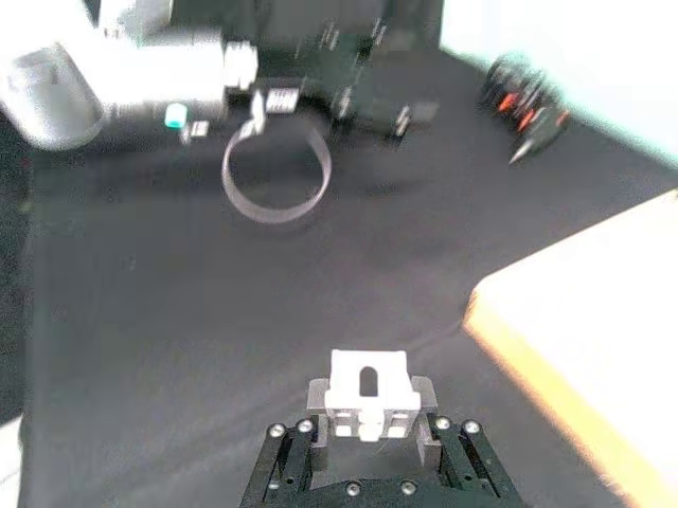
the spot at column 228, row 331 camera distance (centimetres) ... 28
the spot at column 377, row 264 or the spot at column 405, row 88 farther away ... spot at column 405, row 88
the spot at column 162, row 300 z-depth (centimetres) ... 30
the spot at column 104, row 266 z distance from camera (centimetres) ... 33
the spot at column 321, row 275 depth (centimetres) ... 32
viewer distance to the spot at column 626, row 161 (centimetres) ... 43
